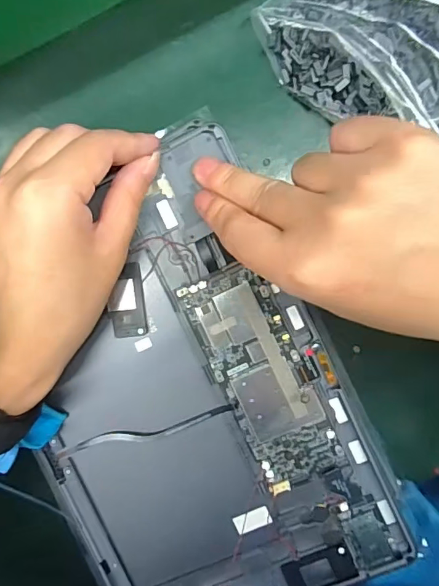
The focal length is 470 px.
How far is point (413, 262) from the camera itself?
0.18 m

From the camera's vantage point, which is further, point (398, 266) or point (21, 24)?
point (21, 24)

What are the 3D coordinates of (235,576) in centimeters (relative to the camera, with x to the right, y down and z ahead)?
(0.7, 16.0, 26.5)

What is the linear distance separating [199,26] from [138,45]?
4.3 centimetres

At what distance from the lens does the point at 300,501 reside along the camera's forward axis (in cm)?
26.2

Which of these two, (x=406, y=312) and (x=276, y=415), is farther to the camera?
(x=276, y=415)

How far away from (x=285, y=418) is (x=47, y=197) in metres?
0.17

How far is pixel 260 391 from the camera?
0.25 metres

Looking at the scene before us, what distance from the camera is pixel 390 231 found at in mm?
173

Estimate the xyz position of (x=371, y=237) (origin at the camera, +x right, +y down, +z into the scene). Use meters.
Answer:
(0.052, -0.019, 0.173)

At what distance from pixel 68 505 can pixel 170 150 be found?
20.5 centimetres

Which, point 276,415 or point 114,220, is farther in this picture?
point 276,415

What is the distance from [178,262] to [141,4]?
0.629ft

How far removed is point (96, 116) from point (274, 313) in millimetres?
183

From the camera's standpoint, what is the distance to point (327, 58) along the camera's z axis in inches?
12.49

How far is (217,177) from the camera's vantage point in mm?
227

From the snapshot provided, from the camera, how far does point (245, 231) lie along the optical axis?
19.6 centimetres

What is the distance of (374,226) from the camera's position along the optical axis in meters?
0.17

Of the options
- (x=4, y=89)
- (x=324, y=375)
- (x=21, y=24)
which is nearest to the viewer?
(x=324, y=375)

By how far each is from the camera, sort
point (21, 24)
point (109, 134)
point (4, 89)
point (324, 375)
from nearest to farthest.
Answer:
point (109, 134)
point (324, 375)
point (4, 89)
point (21, 24)

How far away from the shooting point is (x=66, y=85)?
31.3 cm

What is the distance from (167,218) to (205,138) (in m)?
0.04

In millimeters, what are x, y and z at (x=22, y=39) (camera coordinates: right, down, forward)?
(-166, -210, 372)
